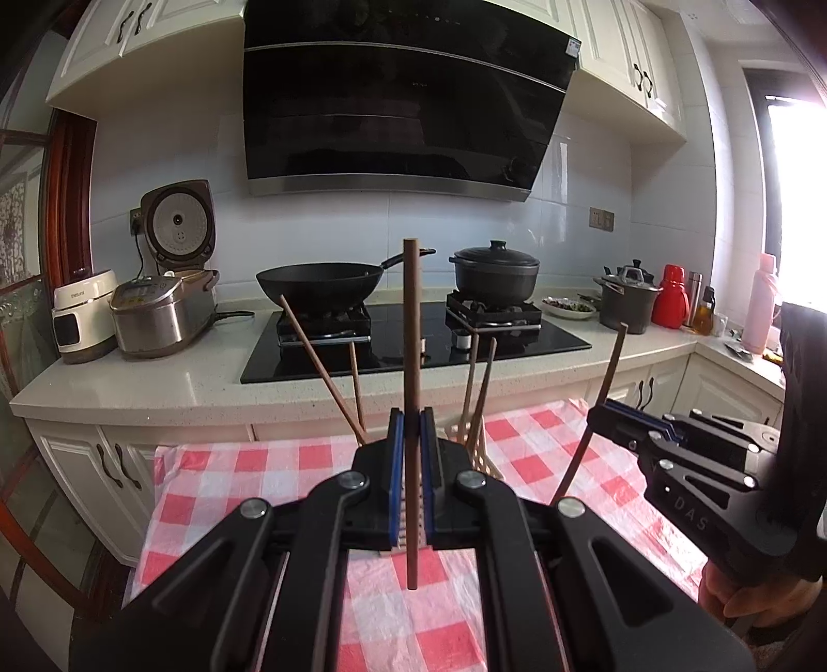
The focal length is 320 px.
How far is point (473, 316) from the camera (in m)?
0.777
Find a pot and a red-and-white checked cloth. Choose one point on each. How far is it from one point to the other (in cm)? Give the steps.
Pot: pixel (495, 276), depth ≈ 74.3 cm
Red-and-white checked cloth: pixel (228, 470), depth ≈ 42.6 cm
Difference in the image plane ≈ 61.8 cm
Depth difference = 74.3 - 42.6 = 31.7 cm
Distance = √(difference in the image plane² + depth difference²) = √(61.8² + 31.7²) = 69.5 cm
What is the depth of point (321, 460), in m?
0.479
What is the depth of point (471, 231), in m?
1.075
